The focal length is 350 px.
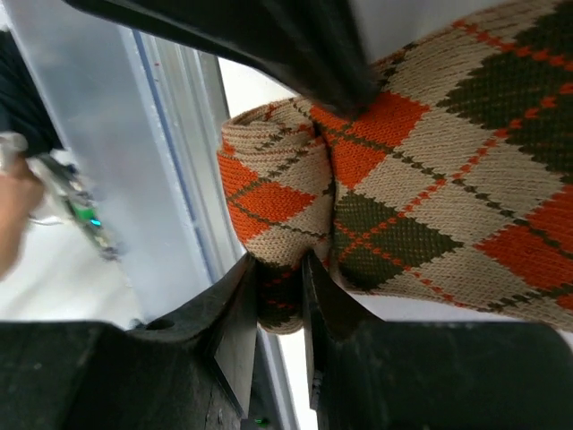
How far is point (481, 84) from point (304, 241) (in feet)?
0.235

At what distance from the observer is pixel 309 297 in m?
0.096

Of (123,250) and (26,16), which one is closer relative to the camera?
(26,16)

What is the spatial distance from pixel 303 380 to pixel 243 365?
0.593ft

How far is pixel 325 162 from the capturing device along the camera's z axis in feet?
0.384

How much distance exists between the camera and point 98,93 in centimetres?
34.1

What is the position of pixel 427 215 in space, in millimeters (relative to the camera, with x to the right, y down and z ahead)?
(38, 1, 99)

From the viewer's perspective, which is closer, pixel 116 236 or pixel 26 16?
pixel 26 16

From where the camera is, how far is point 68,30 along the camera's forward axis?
0.331 metres

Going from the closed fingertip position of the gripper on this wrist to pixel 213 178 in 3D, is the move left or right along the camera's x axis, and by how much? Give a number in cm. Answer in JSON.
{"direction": "left", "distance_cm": 4.6}

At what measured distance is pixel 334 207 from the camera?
12.5 cm

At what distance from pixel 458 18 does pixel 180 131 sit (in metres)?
0.186

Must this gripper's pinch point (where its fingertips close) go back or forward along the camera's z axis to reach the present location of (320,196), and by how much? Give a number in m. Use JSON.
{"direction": "back", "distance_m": 0.030}

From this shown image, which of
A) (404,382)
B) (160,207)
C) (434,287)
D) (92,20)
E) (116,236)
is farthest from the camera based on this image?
(116,236)

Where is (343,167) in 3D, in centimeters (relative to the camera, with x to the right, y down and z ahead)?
(1.6, -1.5, 11.5)

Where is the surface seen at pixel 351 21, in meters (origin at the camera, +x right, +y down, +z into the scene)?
(0.012, -0.038, 0.070)

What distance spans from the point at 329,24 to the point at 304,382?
0.828 ft

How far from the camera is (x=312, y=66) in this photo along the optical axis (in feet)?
0.233

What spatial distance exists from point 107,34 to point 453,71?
0.264 meters

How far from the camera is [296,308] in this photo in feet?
0.443

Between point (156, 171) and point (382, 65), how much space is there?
0.251m

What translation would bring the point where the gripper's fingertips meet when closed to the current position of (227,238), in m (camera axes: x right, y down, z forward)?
(-0.041, 0.000, 0.099)

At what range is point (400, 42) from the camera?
0.328 feet

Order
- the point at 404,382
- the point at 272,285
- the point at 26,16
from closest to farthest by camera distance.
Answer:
the point at 404,382, the point at 272,285, the point at 26,16

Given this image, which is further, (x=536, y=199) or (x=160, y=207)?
(x=160, y=207)

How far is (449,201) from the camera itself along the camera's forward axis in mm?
93

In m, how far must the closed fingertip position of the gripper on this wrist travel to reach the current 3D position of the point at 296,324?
0.028
